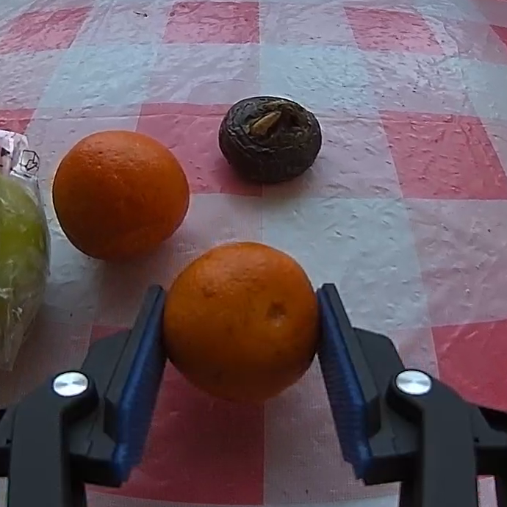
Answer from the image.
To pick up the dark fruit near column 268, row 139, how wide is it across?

4.0 centimetres

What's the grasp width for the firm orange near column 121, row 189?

4.3 centimetres

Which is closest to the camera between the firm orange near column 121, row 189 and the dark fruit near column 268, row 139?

The firm orange

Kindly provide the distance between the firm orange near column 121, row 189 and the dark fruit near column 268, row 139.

6.1 centimetres

